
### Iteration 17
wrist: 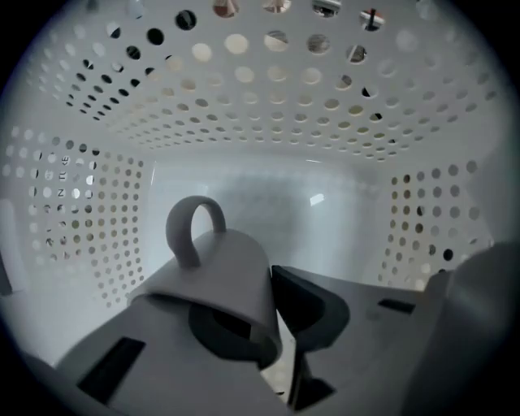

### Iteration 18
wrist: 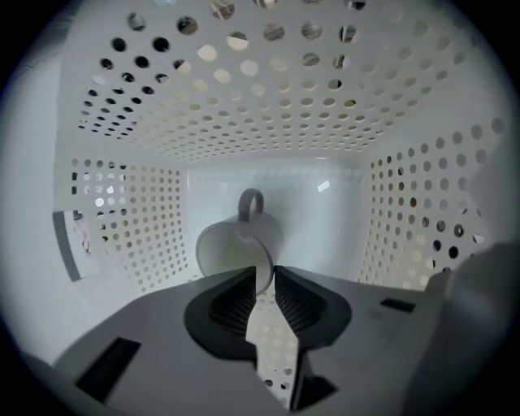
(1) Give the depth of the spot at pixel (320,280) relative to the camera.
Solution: Roughly 3.0in.
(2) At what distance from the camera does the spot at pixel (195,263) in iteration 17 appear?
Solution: Roughly 2.7in.
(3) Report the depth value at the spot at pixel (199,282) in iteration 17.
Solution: Roughly 2.3in.
